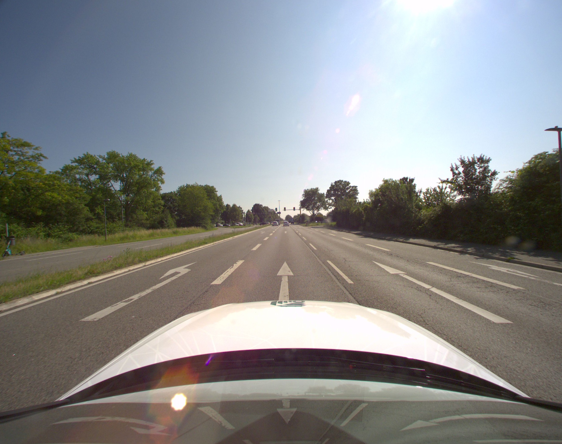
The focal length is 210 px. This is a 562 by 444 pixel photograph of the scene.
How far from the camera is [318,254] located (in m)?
9.45

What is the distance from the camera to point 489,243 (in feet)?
36.5

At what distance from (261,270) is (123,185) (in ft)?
163

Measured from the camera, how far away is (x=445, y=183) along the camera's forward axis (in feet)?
46.8

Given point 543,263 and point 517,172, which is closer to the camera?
point 543,263

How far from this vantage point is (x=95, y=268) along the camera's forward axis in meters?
6.44

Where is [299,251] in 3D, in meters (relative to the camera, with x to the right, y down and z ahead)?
(0.73, 1.53, 10.52)

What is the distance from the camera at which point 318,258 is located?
8423 mm

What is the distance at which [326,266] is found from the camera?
23.0 ft

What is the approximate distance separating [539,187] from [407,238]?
23.8ft

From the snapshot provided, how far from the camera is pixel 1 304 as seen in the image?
3.92 meters

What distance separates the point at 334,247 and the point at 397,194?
12466 millimetres

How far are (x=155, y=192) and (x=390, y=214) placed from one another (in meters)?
49.4

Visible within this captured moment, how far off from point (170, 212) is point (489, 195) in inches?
2870

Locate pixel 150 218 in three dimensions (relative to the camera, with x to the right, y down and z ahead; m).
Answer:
(-35.75, -0.64, 56.03)

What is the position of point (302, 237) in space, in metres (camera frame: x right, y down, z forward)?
(1.63, 1.53, 19.84)

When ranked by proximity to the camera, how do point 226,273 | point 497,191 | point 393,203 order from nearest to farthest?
point 226,273
point 497,191
point 393,203

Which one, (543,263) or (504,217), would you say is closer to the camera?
(543,263)

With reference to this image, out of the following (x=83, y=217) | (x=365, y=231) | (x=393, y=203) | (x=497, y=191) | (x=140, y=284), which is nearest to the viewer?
(x=140, y=284)

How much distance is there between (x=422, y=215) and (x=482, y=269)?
476 inches

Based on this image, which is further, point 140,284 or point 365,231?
point 365,231

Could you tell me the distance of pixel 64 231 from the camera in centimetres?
2830

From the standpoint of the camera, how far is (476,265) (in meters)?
7.23
